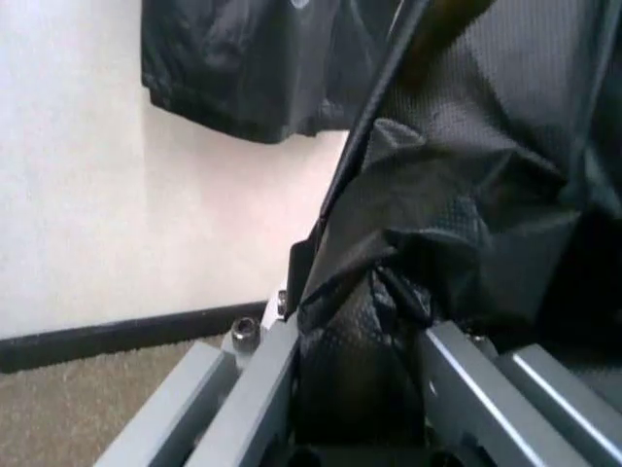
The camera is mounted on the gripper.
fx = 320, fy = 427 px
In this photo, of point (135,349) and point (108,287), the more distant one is point (135,349).
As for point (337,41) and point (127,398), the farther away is point (127,398).
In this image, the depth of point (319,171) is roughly 50.3 centimetres.
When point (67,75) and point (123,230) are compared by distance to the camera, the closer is point (67,75).
